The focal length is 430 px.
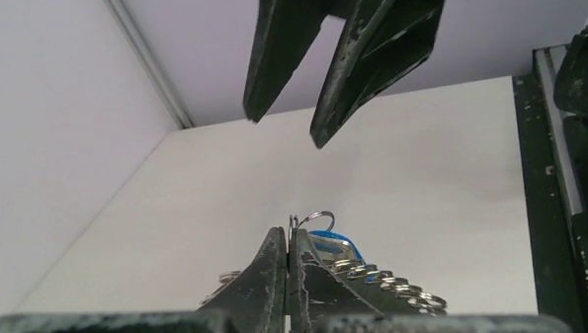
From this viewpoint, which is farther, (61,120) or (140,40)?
(140,40)

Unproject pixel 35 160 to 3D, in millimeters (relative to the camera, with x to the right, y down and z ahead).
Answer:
(-421, -9, 690)

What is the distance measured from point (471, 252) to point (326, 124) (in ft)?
1.078

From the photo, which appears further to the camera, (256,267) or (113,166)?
(113,166)

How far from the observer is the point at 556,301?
366 mm

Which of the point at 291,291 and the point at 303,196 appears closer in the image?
the point at 291,291

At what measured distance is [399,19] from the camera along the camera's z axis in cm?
18.1

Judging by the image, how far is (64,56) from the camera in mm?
760

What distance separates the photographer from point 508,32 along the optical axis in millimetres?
691

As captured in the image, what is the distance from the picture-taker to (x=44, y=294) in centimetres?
63.6

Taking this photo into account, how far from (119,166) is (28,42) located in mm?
259

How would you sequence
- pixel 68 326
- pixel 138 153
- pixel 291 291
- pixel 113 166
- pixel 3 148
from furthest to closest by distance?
pixel 138 153 > pixel 113 166 > pixel 3 148 > pixel 291 291 > pixel 68 326

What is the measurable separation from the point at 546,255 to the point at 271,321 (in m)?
0.425

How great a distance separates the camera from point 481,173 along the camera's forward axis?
0.518m

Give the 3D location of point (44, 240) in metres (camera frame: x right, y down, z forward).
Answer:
(-0.408, 0.121, 0.689)

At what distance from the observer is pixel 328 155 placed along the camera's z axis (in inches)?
26.42

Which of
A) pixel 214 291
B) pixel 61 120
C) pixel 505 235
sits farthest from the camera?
pixel 61 120

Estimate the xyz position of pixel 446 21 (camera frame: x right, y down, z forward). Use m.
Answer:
(0.250, -0.238, 0.711)

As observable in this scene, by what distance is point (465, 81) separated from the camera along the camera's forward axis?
0.759m

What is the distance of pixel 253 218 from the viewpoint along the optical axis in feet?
1.998

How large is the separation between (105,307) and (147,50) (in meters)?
0.561

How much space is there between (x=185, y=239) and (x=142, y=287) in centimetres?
9.0

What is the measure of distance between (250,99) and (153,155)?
2.559ft
